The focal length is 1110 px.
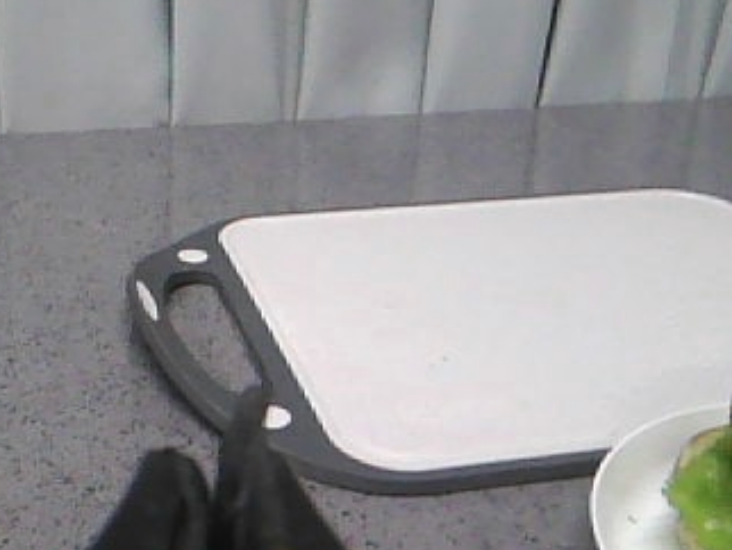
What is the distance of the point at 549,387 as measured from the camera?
47.0 cm

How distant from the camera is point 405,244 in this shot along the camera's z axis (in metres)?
0.593

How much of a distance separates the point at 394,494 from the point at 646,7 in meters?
0.582

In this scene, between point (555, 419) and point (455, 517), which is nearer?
point (455, 517)

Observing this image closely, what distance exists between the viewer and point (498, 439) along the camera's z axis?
42.9cm

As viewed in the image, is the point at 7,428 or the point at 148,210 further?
the point at 148,210

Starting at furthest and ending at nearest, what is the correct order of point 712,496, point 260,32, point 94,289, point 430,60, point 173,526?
point 430,60 > point 260,32 > point 94,289 > point 712,496 > point 173,526

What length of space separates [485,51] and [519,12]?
0.035 meters

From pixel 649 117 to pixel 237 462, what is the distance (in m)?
0.781

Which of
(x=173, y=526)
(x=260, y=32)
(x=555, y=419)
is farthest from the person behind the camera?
(x=260, y=32)

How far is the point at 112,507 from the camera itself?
1.248 ft

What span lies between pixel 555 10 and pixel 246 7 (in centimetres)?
23.9

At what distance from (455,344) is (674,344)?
3.80 inches

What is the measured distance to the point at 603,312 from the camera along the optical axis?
538 mm

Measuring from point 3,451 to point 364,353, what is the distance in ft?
0.522

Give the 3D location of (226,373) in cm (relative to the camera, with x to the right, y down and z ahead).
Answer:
(-5.9, 4.2, 46.5)

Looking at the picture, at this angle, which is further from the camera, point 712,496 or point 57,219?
point 57,219

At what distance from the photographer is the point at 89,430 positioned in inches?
16.56

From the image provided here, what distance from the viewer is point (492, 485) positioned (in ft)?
1.354

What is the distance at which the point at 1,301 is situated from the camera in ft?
1.672

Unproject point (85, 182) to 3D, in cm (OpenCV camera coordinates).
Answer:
(-16.9, -5.6, 65.8)

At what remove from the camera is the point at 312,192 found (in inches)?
26.35

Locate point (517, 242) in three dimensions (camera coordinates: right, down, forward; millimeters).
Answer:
(79, -17, 607)
